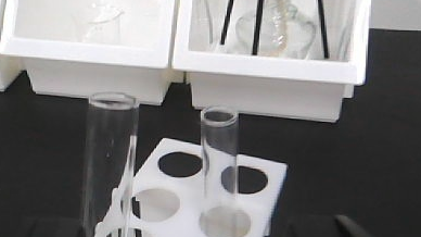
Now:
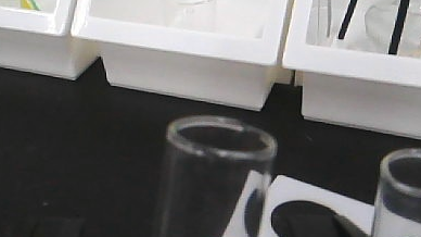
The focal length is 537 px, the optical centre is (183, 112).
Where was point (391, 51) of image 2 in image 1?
[253, 52]
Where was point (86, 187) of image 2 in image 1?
[24, 174]
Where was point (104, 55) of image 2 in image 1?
[28, 69]
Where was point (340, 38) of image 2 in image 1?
[221, 44]
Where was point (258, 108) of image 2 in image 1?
[159, 103]
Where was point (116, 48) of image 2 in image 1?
[38, 62]
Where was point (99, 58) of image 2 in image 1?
[24, 71]
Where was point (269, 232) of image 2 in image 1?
[157, 170]
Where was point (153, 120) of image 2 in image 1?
[74, 119]
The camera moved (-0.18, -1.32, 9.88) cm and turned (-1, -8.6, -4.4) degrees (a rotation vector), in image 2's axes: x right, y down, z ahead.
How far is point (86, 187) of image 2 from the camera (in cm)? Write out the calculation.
Same point in image 1: (24, 174)
Lens distortion: small
Corrected for the turn = (24, 174) rotated by (1, 8.6, 4.4) degrees = (105, 154)
Shift in y = 154 - 187 = -33 px
Pixels from centre = 154 - 112 = 42 px
Depth = (focal length · move down - pixels from centre · move ahead) / shift = (537 · (-1.32) - 42 · 9.88) / (-33) = (-708.84 - 414.96) / (-33) = -1123.8 / (-33) = 34.1 cm
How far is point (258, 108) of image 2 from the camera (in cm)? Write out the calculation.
Same point in image 1: (159, 103)
Lens distortion: small
Corrected for the turn = (159, 103) rotated by (1, 8.6, 4.4) degrees = (241, 95)
Shift in x = 241 - 258 = -17 px
Pixels from centre = 241 - 183 = 58 px
Depth = (focal length · move right - pixels from centre · move ahead) / shift = (537 · (-0.18) - 58 · 9.88) / (-17) = (-96.66 - 573.04) / (-17) = -669.7 / (-17) = 39.4 cm
